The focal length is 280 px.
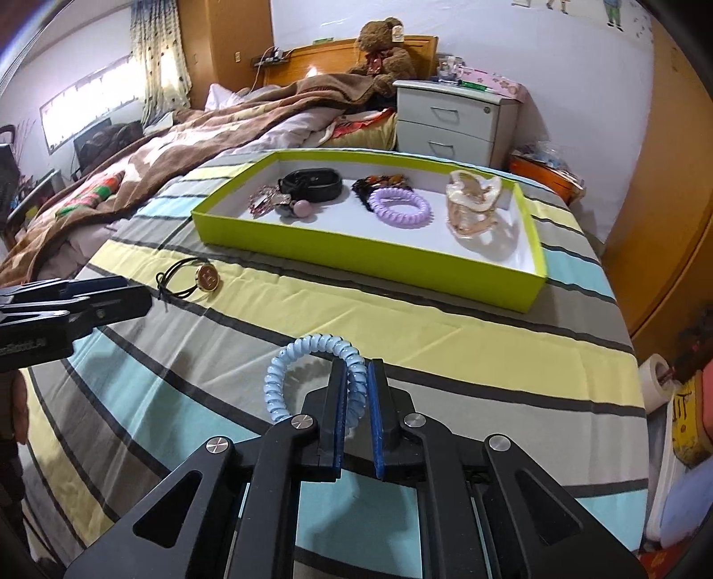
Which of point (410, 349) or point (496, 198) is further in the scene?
point (496, 198)

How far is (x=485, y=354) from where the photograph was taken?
5.56 inches

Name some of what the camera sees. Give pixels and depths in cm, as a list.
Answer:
- green box (357, 250): 16.8 cm

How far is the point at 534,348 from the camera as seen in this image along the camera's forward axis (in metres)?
0.14

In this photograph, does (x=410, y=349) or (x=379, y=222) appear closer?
(x=410, y=349)

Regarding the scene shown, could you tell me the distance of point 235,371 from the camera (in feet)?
0.46

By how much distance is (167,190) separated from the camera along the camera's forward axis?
1.114 feet

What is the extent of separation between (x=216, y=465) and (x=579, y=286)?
0.26 meters

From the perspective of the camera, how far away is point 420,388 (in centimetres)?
13.1

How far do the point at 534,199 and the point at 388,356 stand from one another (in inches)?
11.07

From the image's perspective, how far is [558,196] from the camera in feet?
0.93

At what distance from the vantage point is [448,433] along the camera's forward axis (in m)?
0.07

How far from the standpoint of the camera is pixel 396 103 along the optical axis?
2.941 feet

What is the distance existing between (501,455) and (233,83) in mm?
2386

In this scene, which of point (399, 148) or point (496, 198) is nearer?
point (496, 198)

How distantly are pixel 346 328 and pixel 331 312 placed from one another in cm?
1.5

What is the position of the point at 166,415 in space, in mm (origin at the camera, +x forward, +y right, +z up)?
(119, -107, -66)

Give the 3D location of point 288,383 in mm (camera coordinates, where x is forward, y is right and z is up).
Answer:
(136, -35, -44)
